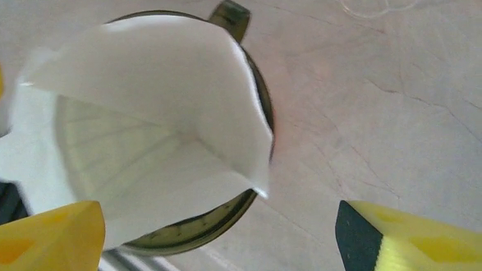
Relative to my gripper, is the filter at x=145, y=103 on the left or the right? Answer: left
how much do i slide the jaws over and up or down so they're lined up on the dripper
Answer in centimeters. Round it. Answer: 1 right, then 4 up
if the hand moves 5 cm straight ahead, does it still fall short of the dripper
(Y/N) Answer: Y
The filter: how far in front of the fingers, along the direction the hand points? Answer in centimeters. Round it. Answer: 8
